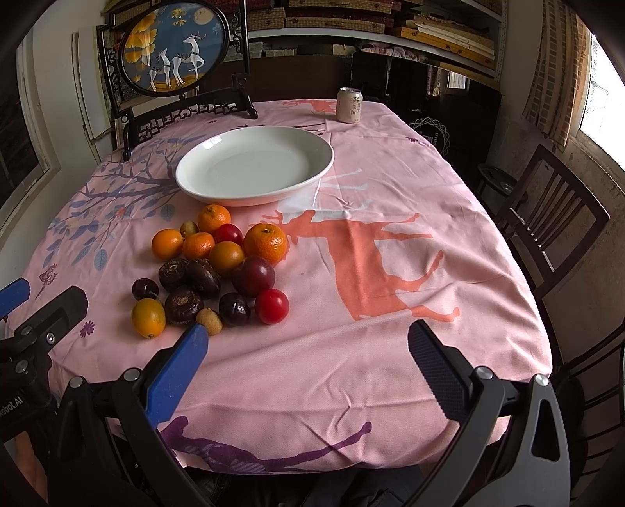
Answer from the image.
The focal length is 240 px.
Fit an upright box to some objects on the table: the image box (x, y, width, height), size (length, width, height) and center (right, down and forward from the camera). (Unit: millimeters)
- orange fruit: [131, 298, 35, 41], [33, 32, 26], [-152, 63, 183] mm
- red cherry tomato: [254, 288, 35, 36], [28, 25, 19], [-35, 47, 203] mm
- dark brown mushroom: [186, 259, 35, 39], [31, 27, 31], [-102, 26, 211] mm
- dark purple plum: [232, 255, 43, 43], [38, 29, 27], [-54, 24, 216] mm

